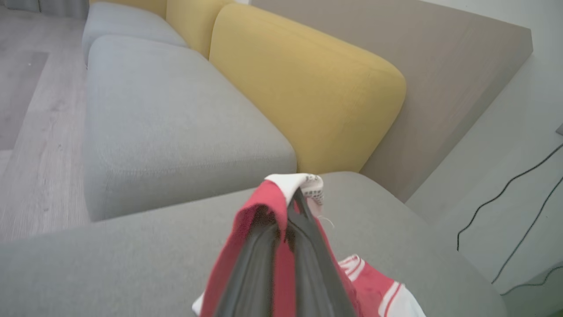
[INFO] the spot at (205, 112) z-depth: 666 mm
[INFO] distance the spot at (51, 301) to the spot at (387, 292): 427 mm
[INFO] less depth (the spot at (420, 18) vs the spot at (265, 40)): the spot at (420, 18)
